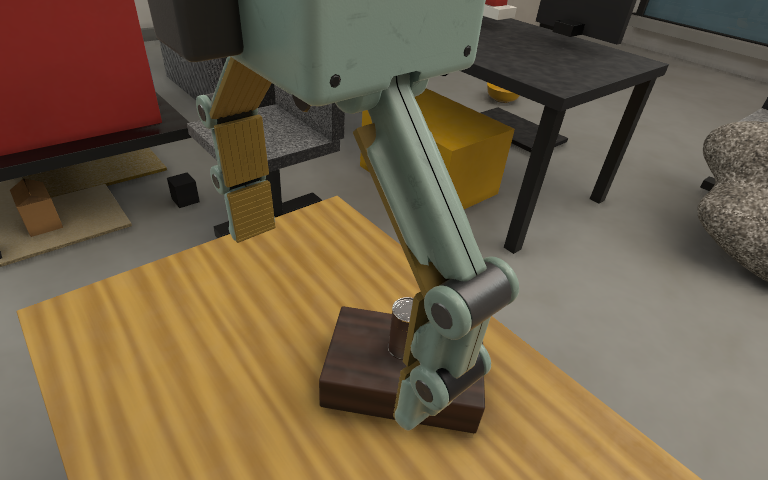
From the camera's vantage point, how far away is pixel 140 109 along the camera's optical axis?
6.431ft

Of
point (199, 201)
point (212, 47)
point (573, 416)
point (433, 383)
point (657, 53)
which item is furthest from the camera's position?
point (657, 53)

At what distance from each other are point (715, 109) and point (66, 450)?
4.727m

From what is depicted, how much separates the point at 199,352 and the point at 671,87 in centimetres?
475.4

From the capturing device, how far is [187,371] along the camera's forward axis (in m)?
0.874

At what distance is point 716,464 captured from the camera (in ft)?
4.599

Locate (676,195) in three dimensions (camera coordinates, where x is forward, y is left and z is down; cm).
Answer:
(268.2, -167.2, -25.4)

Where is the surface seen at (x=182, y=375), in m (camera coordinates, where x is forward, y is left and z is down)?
(0.866, 0.372, 0.250)

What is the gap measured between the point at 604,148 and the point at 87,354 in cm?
312.2

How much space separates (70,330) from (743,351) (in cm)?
216.1

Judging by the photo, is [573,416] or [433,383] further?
[573,416]

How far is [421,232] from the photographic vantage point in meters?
0.179

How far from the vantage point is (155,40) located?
4.258m

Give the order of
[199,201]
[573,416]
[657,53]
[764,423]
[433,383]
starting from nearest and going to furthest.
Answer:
[433,383] < [573,416] < [764,423] < [199,201] < [657,53]

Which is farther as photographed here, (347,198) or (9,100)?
(347,198)

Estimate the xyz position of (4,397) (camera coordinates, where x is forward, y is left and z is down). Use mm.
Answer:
(1407, 1138, 472)

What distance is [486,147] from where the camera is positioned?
2241 millimetres

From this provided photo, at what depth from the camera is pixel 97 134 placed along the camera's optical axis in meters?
1.903

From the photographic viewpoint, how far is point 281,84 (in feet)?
0.518

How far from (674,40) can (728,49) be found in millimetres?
611

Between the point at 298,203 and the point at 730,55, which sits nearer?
the point at 298,203

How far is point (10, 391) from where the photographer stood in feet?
4.671

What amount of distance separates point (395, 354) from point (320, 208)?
61.2 centimetres
